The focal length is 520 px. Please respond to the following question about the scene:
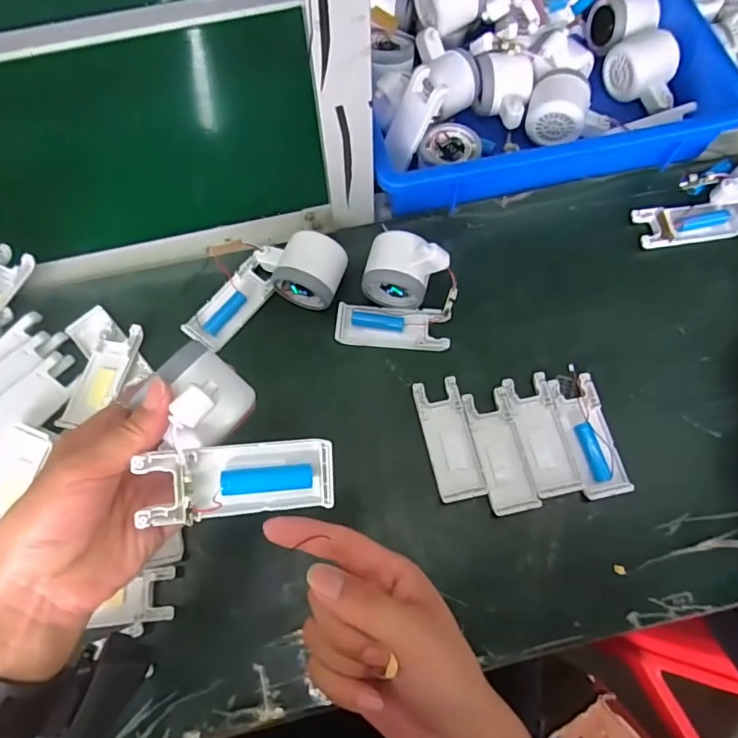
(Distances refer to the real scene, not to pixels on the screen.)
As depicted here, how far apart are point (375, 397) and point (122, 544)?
0.813 feet

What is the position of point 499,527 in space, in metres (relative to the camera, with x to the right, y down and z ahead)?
(0.107, 0.130, 0.429)

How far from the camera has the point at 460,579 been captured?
1.370 ft

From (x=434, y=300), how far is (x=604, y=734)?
1045 millimetres

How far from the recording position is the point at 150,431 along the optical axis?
273 mm

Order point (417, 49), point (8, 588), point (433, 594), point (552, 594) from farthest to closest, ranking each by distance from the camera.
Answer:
point (417, 49)
point (552, 594)
point (433, 594)
point (8, 588)

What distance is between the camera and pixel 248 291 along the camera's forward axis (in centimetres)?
50.2

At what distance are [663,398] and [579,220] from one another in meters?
0.198

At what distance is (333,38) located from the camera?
332 mm

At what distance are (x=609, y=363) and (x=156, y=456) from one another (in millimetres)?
392

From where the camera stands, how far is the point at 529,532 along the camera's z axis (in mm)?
427

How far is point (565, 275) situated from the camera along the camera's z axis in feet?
1.729

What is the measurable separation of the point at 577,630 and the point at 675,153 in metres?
0.457

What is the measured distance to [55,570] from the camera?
10.10 inches

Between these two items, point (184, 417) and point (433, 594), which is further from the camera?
point (433, 594)

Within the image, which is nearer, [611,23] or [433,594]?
[433,594]

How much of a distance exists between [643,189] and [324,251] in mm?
347

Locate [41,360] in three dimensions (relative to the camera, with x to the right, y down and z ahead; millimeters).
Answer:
(-292, -8, 464)

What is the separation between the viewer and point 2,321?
487 millimetres

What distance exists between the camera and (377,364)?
48.3 cm

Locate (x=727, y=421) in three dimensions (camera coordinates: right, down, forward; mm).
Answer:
(316, 46, 461)

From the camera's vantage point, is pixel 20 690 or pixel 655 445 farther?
pixel 655 445

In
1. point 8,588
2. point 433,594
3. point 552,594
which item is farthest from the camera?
point 552,594
